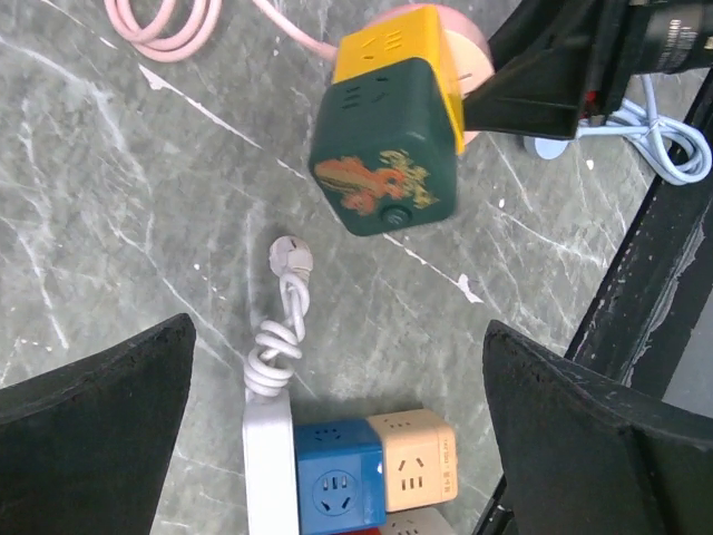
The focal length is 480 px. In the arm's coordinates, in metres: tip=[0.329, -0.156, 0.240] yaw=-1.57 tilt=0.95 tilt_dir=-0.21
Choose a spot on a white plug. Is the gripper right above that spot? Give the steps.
White plug: pixel (290, 260)
Going straight down, the gripper lands at: (267, 302)
Offset right in the picture ≈ 0.010 m
Offset up in the picture ≈ 0.031 m
Picture right, in the arm's axes = (cos(yaw), sin(yaw)) = (cos(-1.57), sin(-1.57)) = (0.001, -1.000)
Picture up, in the arm's axes = (-sin(yaw), cos(yaw)) = (1.000, 0.001)
Move = offset right × picture right + offset up × picture up = 0.010 × (0.001, -1.000) + 0.031 × (1.000, 0.001) = (0.031, -0.010) m
Target = tip + move = (0.329, -0.156) + (0.031, -0.010) = (0.360, -0.166) m
Length of the move = √(0.031² + (-0.010)²) = 0.033 m
Lined up (within 0.02 m)? 0.033 ≥ 0.02, so no
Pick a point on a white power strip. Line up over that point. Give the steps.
White power strip: pixel (267, 447)
Going straight down, the gripper lands at: (267, 302)
Offset right in the picture ≈ -0.006 m
Offset up in the picture ≈ -0.085 m
Picture right, in the arm's axes = (cos(yaw), sin(yaw)) = (cos(-1.57), sin(-1.57)) = (0.001, -1.000)
Picture up, in the arm's axes = (-sin(yaw), cos(yaw)) = (1.000, 0.001)
Move = offset right × picture right + offset up × picture up = -0.006 × (0.001, -1.000) + (-0.085) × (1.000, 0.001) = (-0.085, 0.006) m
Target = tip + move = (0.329, -0.156) + (-0.085, 0.006) = (0.244, -0.150) m
Length of the move = √((-0.085)² + 0.006²) = 0.085 m
Lined up before the move (within 0.02 m)? 0.085 ≥ 0.02, so no
